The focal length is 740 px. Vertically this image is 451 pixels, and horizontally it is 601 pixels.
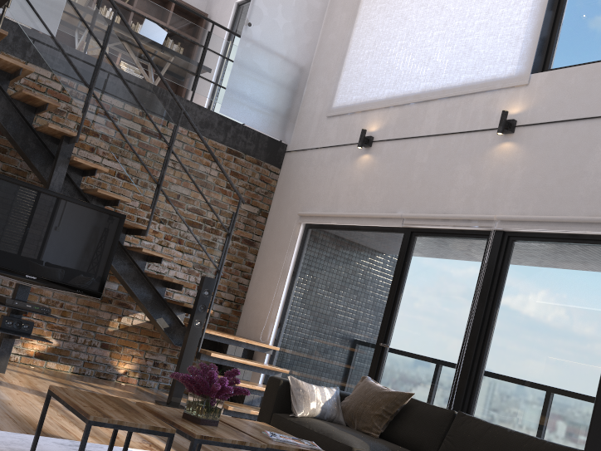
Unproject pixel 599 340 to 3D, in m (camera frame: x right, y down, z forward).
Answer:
(1.92, 0.73, 4.64)

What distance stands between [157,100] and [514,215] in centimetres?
318

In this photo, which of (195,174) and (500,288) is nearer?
(500,288)

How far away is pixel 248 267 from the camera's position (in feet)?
26.7

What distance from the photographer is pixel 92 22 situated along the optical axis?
614 centimetres

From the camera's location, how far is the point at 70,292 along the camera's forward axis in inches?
240

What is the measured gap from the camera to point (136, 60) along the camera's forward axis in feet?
24.5

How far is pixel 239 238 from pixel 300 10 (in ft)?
8.70

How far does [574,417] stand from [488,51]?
10.2 ft

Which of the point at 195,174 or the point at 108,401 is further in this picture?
the point at 195,174

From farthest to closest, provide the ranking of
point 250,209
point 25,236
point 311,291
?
point 250,209, point 311,291, point 25,236

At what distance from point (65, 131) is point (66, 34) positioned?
0.77m

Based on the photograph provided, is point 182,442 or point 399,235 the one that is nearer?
point 182,442

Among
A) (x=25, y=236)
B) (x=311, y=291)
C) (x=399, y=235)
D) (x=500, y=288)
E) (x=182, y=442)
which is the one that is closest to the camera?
(x=182, y=442)

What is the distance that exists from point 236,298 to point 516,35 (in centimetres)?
396

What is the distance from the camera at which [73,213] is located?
6.08 m

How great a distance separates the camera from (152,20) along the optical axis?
753cm

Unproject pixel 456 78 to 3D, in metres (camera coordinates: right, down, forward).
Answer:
(1.35, -1.26, 6.39)

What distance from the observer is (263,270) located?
7991 millimetres

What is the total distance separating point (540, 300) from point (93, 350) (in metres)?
4.30

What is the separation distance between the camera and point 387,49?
24.1 feet

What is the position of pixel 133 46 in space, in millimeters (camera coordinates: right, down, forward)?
(-1659, -1776, 7450)

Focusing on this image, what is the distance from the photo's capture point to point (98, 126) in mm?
6183
